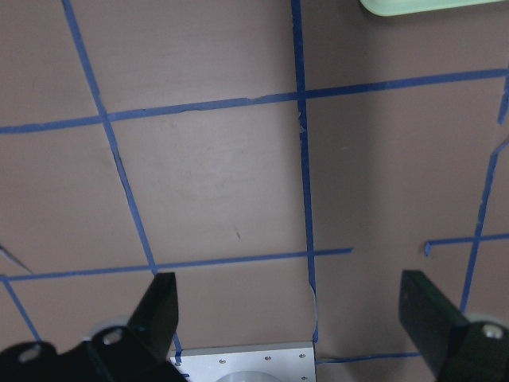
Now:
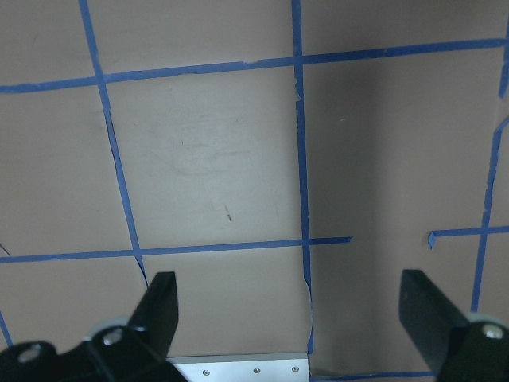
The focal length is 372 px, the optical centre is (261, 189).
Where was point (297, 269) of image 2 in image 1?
[302, 276]
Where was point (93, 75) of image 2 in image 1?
[97, 114]
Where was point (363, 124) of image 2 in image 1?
[364, 151]
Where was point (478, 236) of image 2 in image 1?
[470, 244]
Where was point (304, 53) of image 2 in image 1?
[307, 88]
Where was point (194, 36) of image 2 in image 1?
[196, 74]
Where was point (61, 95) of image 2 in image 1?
[67, 133]
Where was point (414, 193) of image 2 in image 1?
[412, 210]
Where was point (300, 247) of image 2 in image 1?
[305, 257]
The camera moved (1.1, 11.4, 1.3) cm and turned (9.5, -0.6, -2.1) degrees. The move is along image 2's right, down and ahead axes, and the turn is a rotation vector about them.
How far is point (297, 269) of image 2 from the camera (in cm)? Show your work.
Same point in image 1: (302, 276)
Lens distortion: small
With the camera's turn undone = (302, 276) rotated by (-9.5, 0.6, 2.1) degrees = (304, 346)
Disparity in y = 346 - 269 = 77 px
Pixels from centre = 346 - 189 = 157 px
Depth = (focal length × move down - pixels from centre × move ahead) / disparity = (372 × 11.4 - 157 × 1.3) / 77 = (4240.8 - 204.1) / 77 = 4036.7 / 77 = 52.4 cm
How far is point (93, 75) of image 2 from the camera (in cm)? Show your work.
Same point in image 1: (97, 114)
Lens distortion: small
With the camera's turn undone = (97, 114) rotated by (-9.5, 0.6, 2.1) degrees = (107, 171)
Disparity in y = 171 - 75 = 96 px
Pixels from centre = 171 - 189 = -18 px
Depth = (focal length × move down - pixels from centre × move ahead) / disparity = (372 × 11.4 - (-18) × 1.3) / 96 = (4240.8 - (-23.4)) / 96 = 4264.2 / 96 = 44.4 cm
